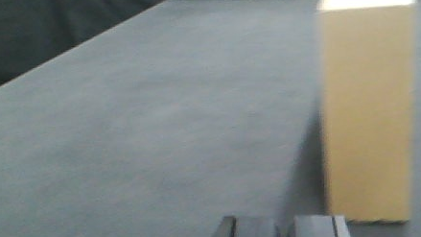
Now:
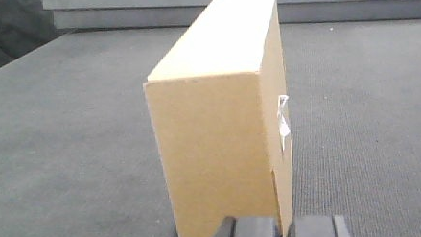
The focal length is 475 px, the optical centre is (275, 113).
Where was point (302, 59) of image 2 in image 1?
hidden
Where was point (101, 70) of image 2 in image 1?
[209, 29]
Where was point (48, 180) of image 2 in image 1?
[185, 112]
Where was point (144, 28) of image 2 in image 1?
out of view
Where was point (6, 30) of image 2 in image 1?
out of view
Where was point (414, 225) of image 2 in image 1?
out of view
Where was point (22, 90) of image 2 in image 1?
[145, 42]
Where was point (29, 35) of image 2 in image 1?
out of view
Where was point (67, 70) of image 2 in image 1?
[180, 28]
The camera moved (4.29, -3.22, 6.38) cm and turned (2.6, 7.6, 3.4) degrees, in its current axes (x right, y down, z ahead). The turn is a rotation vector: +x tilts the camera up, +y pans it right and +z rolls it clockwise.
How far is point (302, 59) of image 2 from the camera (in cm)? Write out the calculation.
Same point in image 1: hidden, so can't triangulate
Depth ≈ 75.2 cm
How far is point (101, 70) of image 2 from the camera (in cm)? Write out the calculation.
Same point in image 1: (209, 29)
Lens distortion: small
Without the rotation = (209, 29) rotated by (-2.6, -7.6, -3.4) degrees = (139, 55)
Shift in x = 139 - 101 = 38 px
Pixels from centre = 139 - 275 = -136 px
Depth = (focal length · move right - pixels from centre · move ahead) / shift = (475 · 4.29 - (-136) · 6.38) / 38 = (2037.75 - (-867.68)) / 38 = 2905.43 / 38 = 76.5 cm
